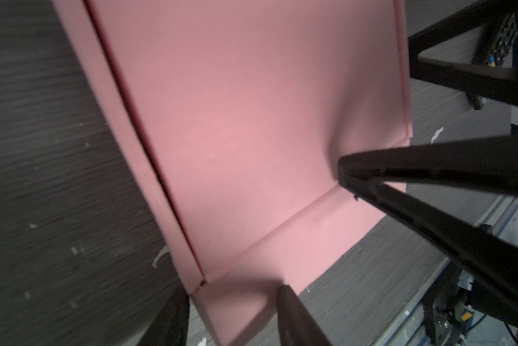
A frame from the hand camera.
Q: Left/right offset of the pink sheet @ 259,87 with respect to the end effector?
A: 11 mm to the right
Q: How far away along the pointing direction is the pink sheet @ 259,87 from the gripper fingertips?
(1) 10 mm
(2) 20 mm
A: (2) 20 mm
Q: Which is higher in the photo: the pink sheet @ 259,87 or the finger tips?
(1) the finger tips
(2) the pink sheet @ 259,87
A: (2) the pink sheet @ 259,87
